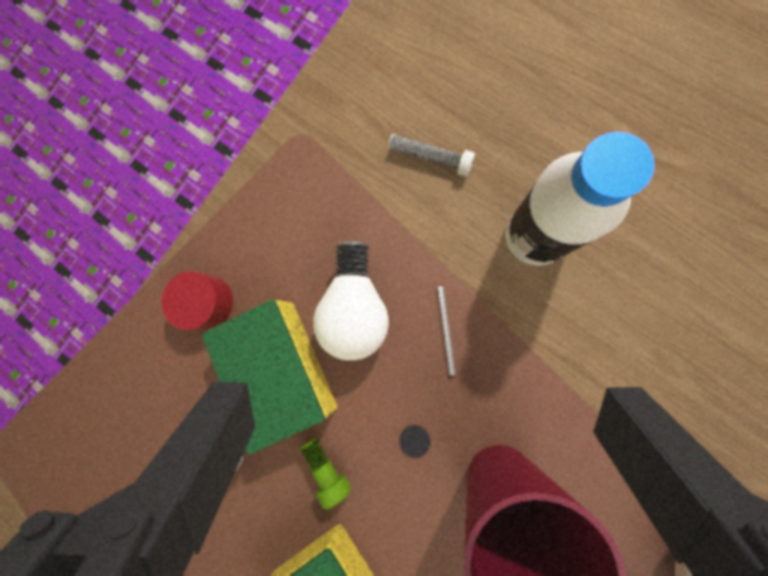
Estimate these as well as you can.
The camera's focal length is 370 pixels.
Operator: For pointing straight at the cup, is the needed shift up or down in the camera frame?
Robot: down
Operator: where's the bottle from the tool tip, lateral vertical and depth
I need it in inches. Positive means right and down and forward.
Robot: +3.2, -1.6, +4.0
Operator: Teleop check — nudging the hand 6 inches forward, would it still be short of the cup? Yes or no?
Robot: No.
Operator: Say how the jaws should travel, in their own frame, to arrive at the bolt at pixel (324, 476). I need it in inches. Use signs: + is right and down and forward.
Robot: -2.2, +6.4, +4.3
